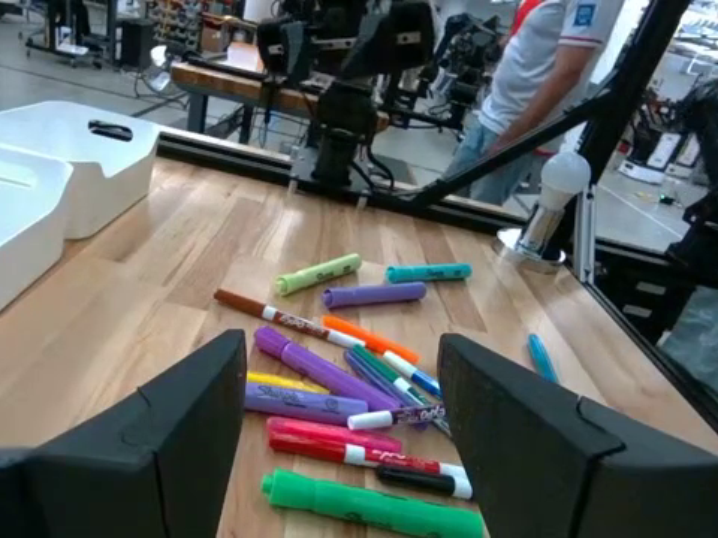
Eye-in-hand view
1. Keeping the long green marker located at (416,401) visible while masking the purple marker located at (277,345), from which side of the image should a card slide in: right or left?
Left
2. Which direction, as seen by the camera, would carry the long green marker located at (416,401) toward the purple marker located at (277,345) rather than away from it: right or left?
Left
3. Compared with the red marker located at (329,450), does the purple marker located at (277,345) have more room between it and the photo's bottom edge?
Yes
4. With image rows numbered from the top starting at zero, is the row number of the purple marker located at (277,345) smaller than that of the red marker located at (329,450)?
Yes
